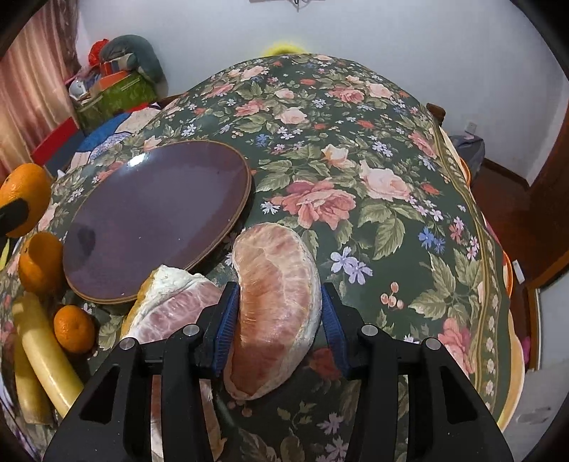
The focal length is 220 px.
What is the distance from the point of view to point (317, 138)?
22.4 cm

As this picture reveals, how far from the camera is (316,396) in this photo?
0.09 m

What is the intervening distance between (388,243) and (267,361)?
10.9cm

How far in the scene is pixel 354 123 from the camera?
0.25 m

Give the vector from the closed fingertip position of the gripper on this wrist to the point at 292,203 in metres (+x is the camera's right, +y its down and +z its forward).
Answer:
(0.009, -0.060, 0.031)

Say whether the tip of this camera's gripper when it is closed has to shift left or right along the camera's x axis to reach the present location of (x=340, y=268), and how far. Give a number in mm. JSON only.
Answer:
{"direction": "right", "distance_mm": 37}

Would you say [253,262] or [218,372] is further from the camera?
[253,262]

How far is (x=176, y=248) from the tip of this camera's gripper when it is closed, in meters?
0.07

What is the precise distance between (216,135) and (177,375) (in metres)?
0.28

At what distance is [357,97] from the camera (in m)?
0.30

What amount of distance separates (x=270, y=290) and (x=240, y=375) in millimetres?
46

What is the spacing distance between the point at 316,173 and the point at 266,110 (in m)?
0.17

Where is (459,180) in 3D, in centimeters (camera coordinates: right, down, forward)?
(23.0, -7.1, 20.1)

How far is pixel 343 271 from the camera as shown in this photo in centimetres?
12.9

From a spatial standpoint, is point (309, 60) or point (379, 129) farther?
point (309, 60)

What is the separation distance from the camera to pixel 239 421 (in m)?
0.08

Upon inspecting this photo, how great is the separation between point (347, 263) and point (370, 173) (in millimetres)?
109

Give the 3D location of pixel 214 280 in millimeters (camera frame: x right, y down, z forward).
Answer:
(-38, 27, 126)

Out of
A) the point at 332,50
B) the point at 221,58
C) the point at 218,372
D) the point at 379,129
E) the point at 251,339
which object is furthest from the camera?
the point at 221,58

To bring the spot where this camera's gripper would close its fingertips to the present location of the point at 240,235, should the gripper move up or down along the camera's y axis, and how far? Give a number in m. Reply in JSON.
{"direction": "up", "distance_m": 0.037}

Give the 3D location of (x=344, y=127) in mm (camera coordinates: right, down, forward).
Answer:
(83, -135, 242)

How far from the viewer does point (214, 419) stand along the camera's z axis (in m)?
0.08

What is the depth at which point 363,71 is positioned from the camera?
1.139 feet

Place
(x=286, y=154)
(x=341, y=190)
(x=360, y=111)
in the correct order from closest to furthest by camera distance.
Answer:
(x=341, y=190), (x=286, y=154), (x=360, y=111)

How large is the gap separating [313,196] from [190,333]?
132 mm

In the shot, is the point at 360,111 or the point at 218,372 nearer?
the point at 218,372

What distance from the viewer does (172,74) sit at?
3.619 feet
